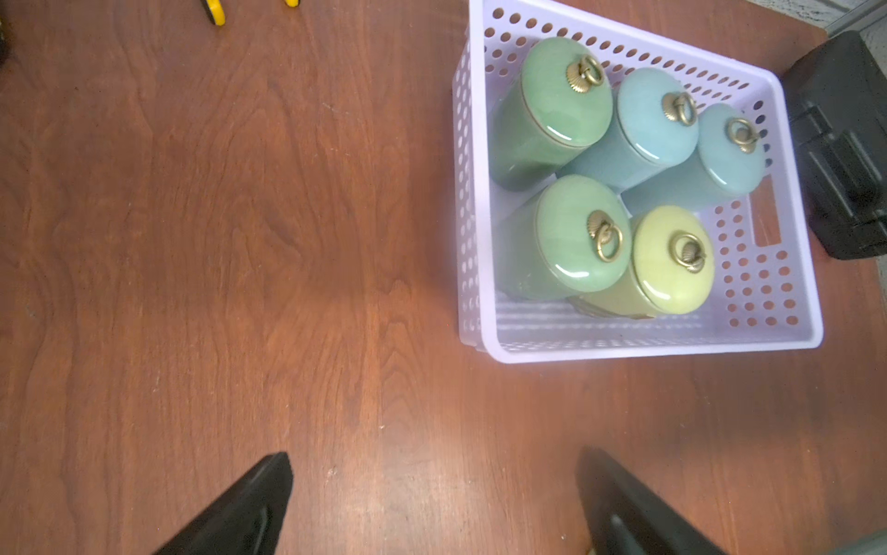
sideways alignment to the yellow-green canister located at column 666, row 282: 16.8 centimeters right
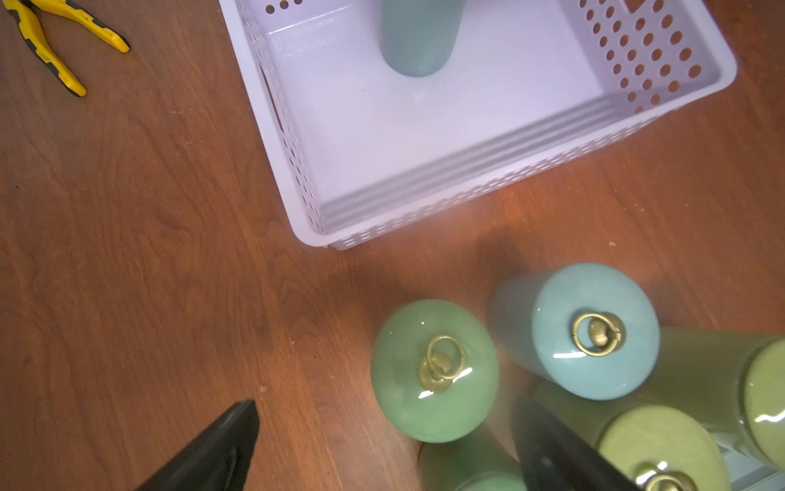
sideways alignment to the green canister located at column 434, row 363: 2.7 centimeters right
